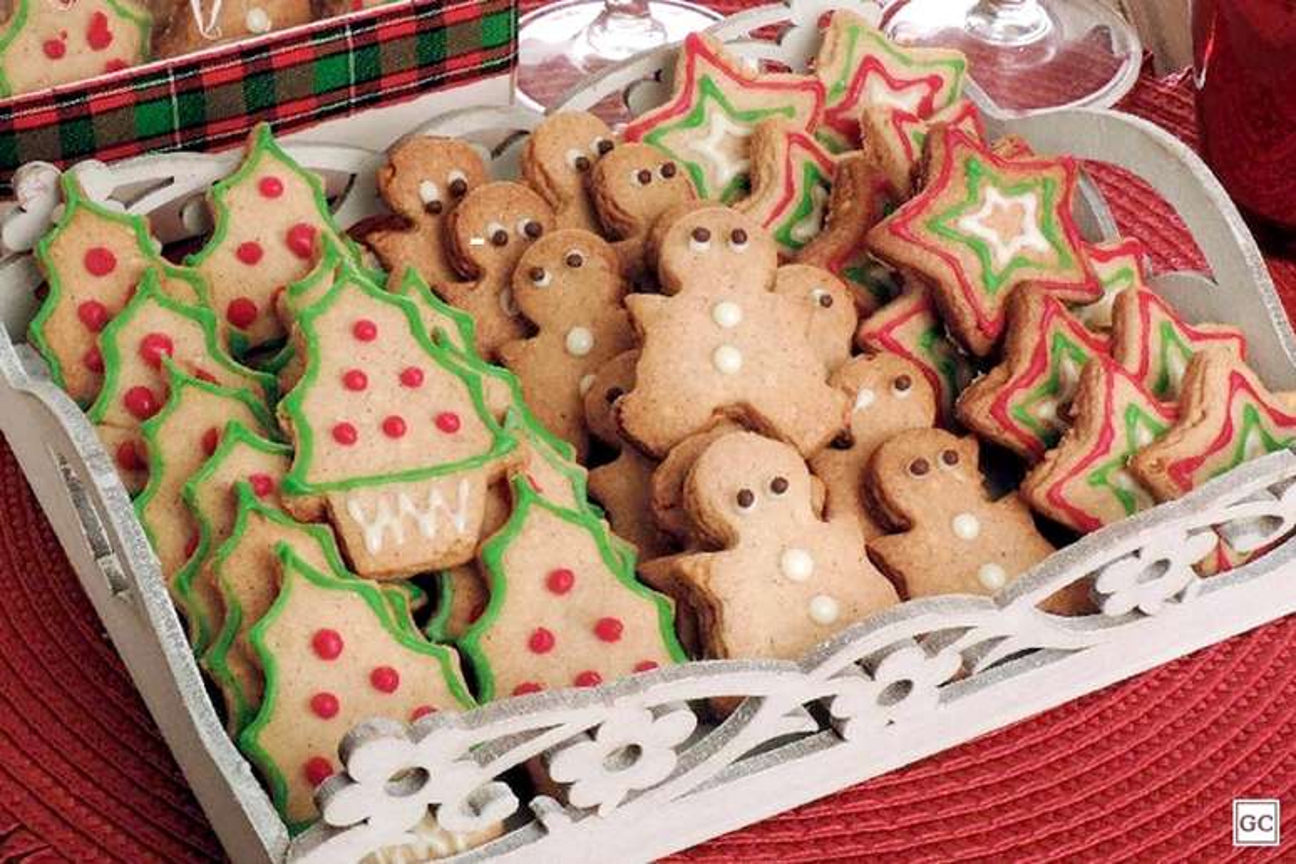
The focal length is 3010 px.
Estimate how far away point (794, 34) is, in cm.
80.5
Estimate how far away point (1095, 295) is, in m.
0.735
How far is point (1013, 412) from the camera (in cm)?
70.8
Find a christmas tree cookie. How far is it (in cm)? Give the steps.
Position in the image: (389, 432)
Edges: (339, 275), (432, 566)
Span in the image = sqrt((432 - 339)^2 + (566 - 275)^2) = 305 px
Physical span: about 6.8 cm
Depth = focal length * physical span / span in the image = 3010 * 6.8 / 305 = 67.1 cm
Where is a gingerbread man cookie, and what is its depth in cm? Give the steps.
Position in the image: (724, 344)
Edges: (687, 213), (801, 451)
Span in the image = sqrt((801 - 687)^2 + (451 - 213)^2) = 264 px
Physical span: about 6.1 cm
Depth = focal length * physical span / span in the image = 3010 * 6.1 / 264 = 69.5 cm
